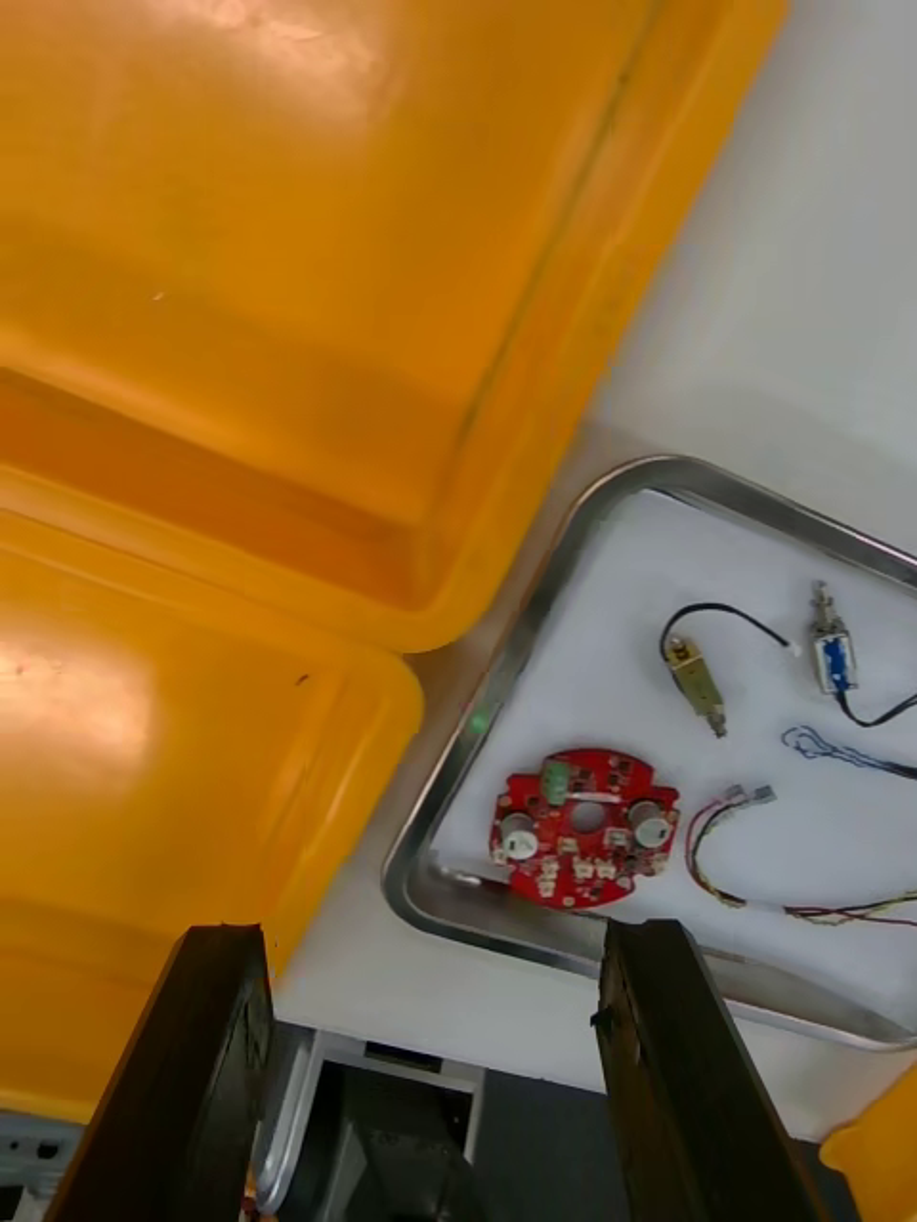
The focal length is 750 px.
For a 20 cm opening, is the board at [583, 854] narrow enough?
a. Yes
b. No
Answer:
a.
What's the depth of the board at [583, 854] in this frame?
a. 23 cm
b. 37 cm
Answer:
b.
